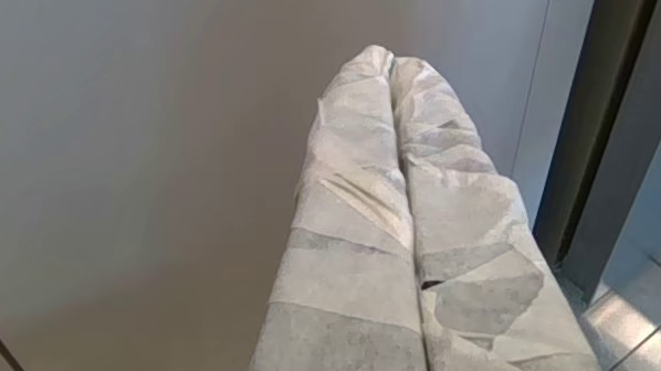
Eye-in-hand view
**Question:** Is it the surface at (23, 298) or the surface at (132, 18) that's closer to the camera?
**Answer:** The surface at (132, 18).

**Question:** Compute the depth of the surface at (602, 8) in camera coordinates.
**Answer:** Approx. 637mm.

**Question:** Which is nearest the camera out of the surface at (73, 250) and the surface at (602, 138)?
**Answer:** The surface at (73, 250).

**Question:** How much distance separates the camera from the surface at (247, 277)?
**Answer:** Approx. 539mm.

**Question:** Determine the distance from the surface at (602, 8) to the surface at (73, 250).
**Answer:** Approx. 491mm.

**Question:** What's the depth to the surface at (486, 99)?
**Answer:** Approx. 597mm.

